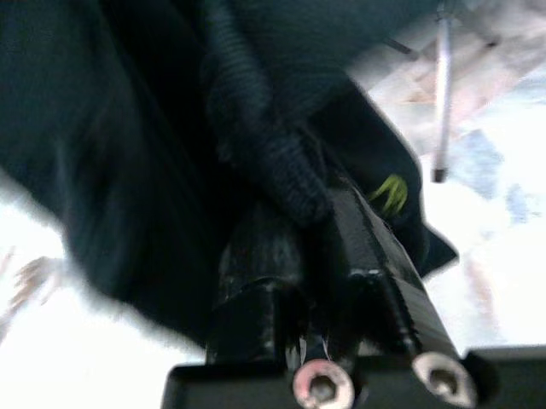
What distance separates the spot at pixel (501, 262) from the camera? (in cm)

71.7 cm

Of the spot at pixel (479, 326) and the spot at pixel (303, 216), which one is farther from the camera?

the spot at pixel (479, 326)

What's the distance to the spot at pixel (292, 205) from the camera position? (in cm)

6.1 cm

